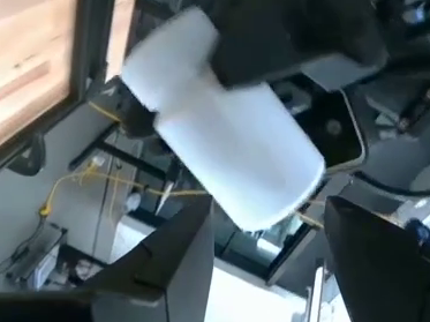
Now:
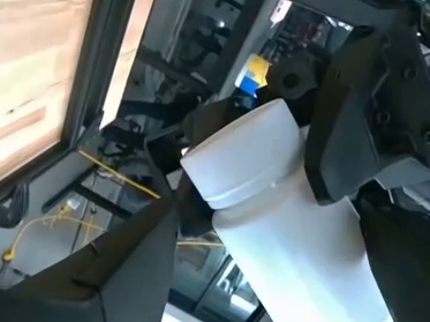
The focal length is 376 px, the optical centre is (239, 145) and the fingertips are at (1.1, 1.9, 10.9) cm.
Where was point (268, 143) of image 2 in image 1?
[183, 46]
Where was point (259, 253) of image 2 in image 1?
[192, 142]
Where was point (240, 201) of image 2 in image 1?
[168, 101]
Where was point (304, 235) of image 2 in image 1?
[227, 120]
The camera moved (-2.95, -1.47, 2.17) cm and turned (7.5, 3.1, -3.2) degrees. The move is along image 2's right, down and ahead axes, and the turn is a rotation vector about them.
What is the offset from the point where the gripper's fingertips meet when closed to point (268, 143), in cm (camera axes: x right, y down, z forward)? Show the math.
In image 1: (183, 46)
Lens distortion: small
Without the rotation = (183, 46) rotated by (-7.5, -3.1, 3.2) degrees = (168, 93)
Parallax in x = 168 − 268 = -100 px
Pixels from centre = 168 − 239 = -71 px
Depth = (focal length × move right − pixels from centre × move ahead) ÷ parallax = (376 × (-2.95) − (-71) × 2.17) ÷ (-100) = (-1109.2 − (-154.07)) ÷ (-100) = -955.13 ÷ (-100) = 9.6 cm
Right of the camera = (x − centre x) × depth ÷ focal length = (268 − 239) × 9.6 ÷ 376 = 0.7 cm
Down from the camera = (y − centre y) × depth ÷ focal length = (143 − 145) × 9.6 ÷ 376 = -0.1 cm
Offset = (right, down, depth) − fingertips = (0.7, -0.1, 9.6) − (1.1, 1.9, 10.9) = (-0.4, -2.0, -1.3) cm
If I closed now, would that point be between the fingertips? no
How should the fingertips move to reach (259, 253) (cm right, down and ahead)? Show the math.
In image 1: (192, 142)
Lens distortion: small
Without the rotation = (192, 142) rotated by (-7.5, -3.1, 3.2) degrees = (170, 188)
Parallax in x = 170 − 259 = -89 px
Pixels from centre = 170 − 239 = -69 px
Depth = (focal length × move right − pixels from centre × move ahead) ÷ parallax = (376 × (-2.95) − (-69) × 2.17) ÷ (-89) = (-1109.2 − (-149.73)) ÷ (-89) = -959.47 ÷ (-89) = 10.8 cm
Right of the camera = (x − centre x) × depth ÷ focal length = (259 − 239) × 10.8 ÷ 376 = 0.6 cm
Down from the camera = (y − centre y) × depth ÷ focal length = (253 − 145) × 10.8 ÷ 376 = 3.1 cm
Offset = (right, down, depth) − fingertips = (0.6, 3.1, 10.8) − (1.1, 1.9, 10.9) = (-0.5, 1.2, -0.1) cm
If I closed now, would that point be between the fingertips? maybe
